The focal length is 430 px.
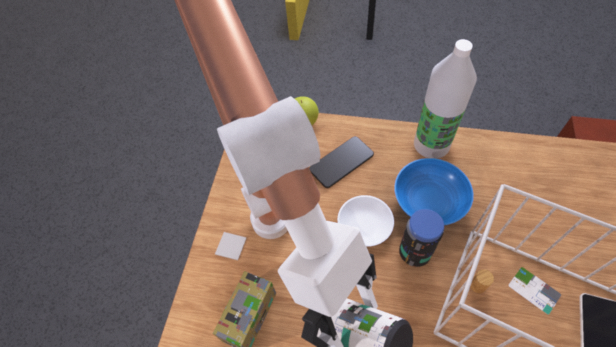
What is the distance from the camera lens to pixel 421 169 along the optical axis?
0.99 metres

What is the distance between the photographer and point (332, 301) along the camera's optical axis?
1.451ft

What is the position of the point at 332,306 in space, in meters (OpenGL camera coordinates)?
(0.025, -0.138, -0.443)

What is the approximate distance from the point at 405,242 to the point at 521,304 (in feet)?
0.86

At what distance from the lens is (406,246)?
0.84 metres

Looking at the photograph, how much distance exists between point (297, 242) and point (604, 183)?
870 mm

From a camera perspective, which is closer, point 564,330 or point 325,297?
point 325,297

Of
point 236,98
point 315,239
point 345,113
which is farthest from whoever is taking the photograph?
point 345,113

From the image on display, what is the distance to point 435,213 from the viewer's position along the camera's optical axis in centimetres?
80.1

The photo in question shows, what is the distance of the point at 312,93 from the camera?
2.32m

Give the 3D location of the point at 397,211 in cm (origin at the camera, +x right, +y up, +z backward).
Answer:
(20.2, -8.6, -96.4)

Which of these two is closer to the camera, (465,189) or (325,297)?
(325,297)

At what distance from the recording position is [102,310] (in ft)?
5.78

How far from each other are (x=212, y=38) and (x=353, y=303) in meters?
0.35

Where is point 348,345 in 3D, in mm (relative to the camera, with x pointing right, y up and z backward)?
(47, -203, -506)

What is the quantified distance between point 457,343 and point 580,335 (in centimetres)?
23.2

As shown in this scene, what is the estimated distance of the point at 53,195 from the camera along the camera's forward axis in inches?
81.35

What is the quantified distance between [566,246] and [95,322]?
1692 mm

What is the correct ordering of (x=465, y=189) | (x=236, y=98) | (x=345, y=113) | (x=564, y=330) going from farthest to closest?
(x=345, y=113)
(x=465, y=189)
(x=564, y=330)
(x=236, y=98)

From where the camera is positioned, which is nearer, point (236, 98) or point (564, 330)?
point (236, 98)

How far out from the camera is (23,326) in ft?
5.72

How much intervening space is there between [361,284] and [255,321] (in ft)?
1.12

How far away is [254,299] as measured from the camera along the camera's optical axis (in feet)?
2.63
